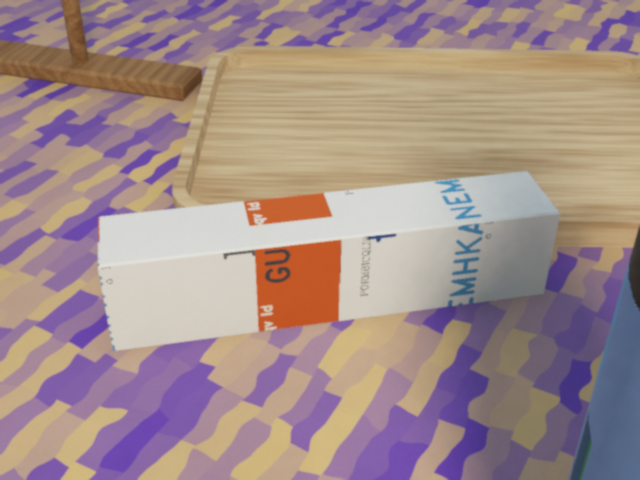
Operator: I'm trying to figure out if the spot at pixel <311, 66> or the spot at pixel <178, 285> is closer to the camera. Which?
Robot: the spot at pixel <178, 285>
Operator: How long would a straight line from the box at <322, 257> to the spot at pixel <349, 57> be?
Robot: ~25.8cm
Operator: Tell me the distance from the viewpoint to the box at <322, 257>.
Robot: ~35.3cm
Operator: What is the distance between the camera and the spot at pixel <349, 57>?
Robot: ~57.6cm
Operator: Depth difference? the spot at pixel <289, 90> vs. the spot at pixel <436, 269>.
Robot: ~18.2cm
Operator: Depth reading at the spot at pixel <356, 180>?
Robot: ~46.5cm
Operator: What's the range from the camera to the spot at pixel <72, 146>?
Robot: ~49.9cm
Operator: Can you measure the spot at pixel <72, 146> to the spot at pixel <436, 269>?
Robot: ~24.2cm
